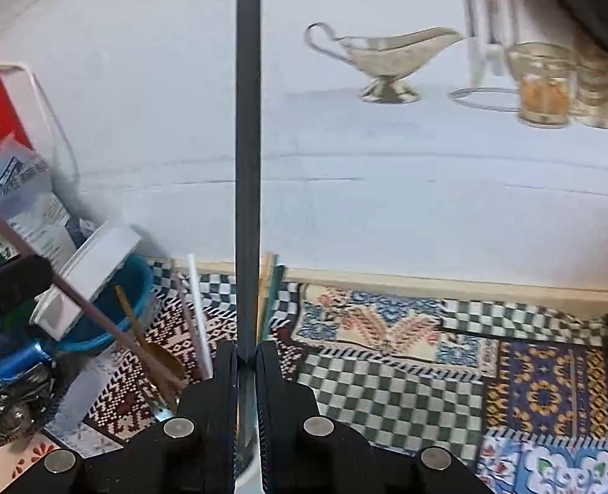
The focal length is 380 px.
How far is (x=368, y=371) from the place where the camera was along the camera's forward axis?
38.7 cm

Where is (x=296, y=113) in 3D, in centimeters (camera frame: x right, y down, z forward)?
(-0.5, -12.7, 34.6)

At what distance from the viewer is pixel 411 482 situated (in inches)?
2.63

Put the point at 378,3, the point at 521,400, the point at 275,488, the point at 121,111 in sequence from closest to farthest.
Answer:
the point at 275,488
the point at 378,3
the point at 521,400
the point at 121,111

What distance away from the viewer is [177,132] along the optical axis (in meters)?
0.394

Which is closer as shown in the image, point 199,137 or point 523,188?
point 523,188

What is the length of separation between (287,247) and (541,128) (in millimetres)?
319

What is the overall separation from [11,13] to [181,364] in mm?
524

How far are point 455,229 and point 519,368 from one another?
0.171 m

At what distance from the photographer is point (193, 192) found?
1.466 ft

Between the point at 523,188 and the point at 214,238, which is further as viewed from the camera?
the point at 214,238

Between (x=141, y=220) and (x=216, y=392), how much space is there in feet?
1.551

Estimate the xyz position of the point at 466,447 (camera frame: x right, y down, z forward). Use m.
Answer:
(0.164, 0.186, 0.302)

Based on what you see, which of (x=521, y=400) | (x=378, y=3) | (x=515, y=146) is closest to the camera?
(x=378, y=3)

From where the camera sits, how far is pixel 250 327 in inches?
4.37

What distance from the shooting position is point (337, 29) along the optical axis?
0.281m

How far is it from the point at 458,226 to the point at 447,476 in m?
0.344

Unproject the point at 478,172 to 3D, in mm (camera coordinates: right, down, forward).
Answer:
(169, -70, 330)

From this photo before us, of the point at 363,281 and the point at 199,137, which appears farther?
the point at 363,281

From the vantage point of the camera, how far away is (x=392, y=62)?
289 mm

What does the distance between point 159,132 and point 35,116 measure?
0.223 meters

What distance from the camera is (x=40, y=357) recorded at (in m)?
0.379

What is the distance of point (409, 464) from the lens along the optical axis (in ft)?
0.235
